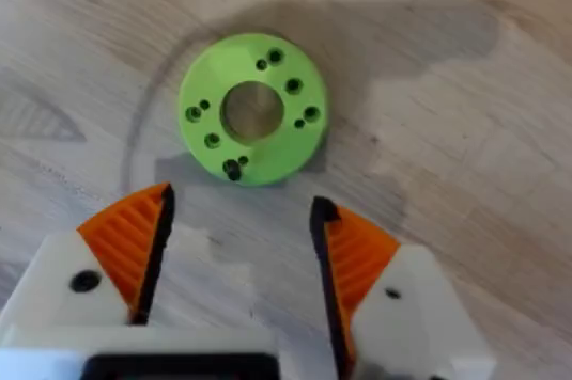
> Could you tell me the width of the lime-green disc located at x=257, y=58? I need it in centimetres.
approximately 8.5 centimetres
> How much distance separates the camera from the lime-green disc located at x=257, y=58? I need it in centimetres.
approximately 21.7 centimetres
